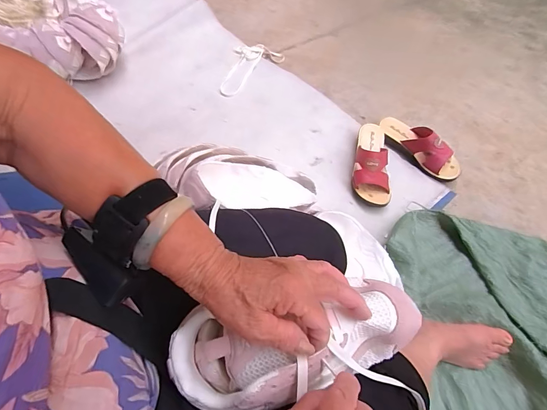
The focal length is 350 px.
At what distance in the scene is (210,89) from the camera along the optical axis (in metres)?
1.02

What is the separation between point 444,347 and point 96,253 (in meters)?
0.57

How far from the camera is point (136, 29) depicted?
1185mm

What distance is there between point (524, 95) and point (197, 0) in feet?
3.54

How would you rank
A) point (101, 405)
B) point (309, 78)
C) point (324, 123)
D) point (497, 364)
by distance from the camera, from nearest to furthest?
1. point (101, 405)
2. point (497, 364)
3. point (324, 123)
4. point (309, 78)

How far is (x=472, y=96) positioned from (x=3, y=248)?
3.688 ft

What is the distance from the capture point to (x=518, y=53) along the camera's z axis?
3.569 feet

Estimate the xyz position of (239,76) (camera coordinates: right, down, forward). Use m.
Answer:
(-0.103, -0.389, 1.045)

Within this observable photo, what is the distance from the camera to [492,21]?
115.9 centimetres

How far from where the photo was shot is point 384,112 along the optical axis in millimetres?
964

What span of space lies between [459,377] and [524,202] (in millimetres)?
444

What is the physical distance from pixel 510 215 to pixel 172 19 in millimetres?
1178

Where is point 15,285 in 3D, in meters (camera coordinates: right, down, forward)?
(-0.142, 0.044, 0.191)

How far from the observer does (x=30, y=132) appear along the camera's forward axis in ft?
0.78

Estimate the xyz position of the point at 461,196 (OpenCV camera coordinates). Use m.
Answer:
(0.452, -0.021, 0.836)

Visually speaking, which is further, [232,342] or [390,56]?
[390,56]

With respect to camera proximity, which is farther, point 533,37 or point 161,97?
point 533,37

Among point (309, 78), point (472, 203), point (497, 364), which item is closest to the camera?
point (497, 364)

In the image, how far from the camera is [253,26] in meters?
1.13

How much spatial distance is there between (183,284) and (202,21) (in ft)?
3.76

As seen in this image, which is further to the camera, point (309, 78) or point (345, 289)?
point (309, 78)

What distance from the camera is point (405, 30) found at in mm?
1169

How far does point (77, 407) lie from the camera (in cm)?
23.3
